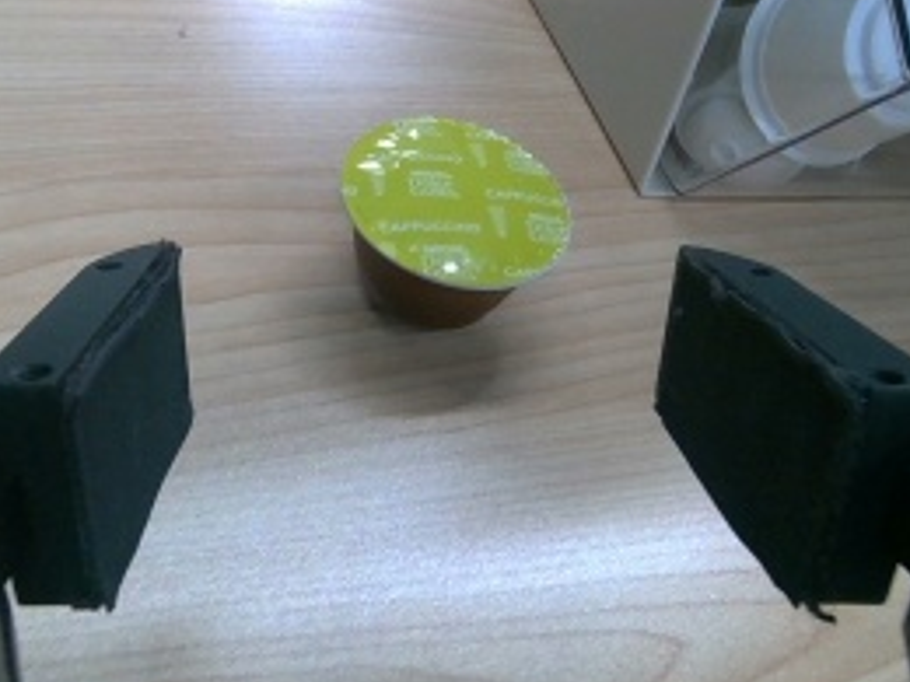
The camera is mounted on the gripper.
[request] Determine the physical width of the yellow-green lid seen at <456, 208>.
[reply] 5.1 cm
